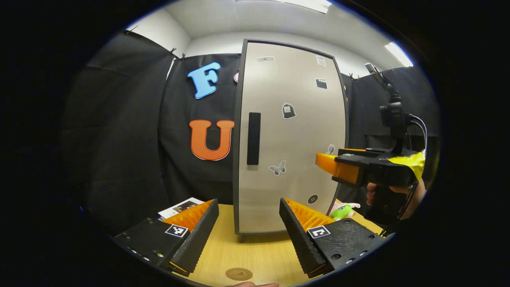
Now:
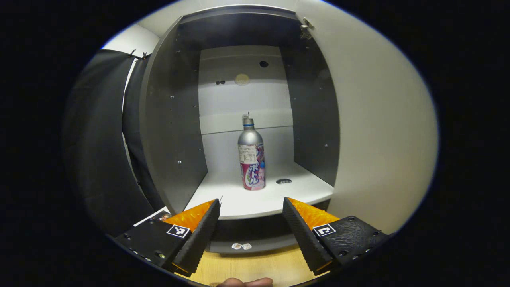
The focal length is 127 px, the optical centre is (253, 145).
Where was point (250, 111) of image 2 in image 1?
hidden
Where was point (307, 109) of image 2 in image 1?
hidden
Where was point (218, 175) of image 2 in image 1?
hidden
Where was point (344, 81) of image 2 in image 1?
[344, 121]
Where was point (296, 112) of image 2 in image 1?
hidden
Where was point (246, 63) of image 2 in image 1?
hidden
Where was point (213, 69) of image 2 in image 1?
hidden
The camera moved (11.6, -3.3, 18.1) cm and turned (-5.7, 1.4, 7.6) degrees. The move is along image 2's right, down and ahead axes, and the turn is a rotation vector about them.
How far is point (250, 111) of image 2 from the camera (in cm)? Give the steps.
Match in image 1: hidden, so can't triangulate
Depth: about 44.0 cm
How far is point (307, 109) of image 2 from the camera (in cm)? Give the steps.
Match in image 1: hidden, so can't triangulate
Depth: about 33.9 cm
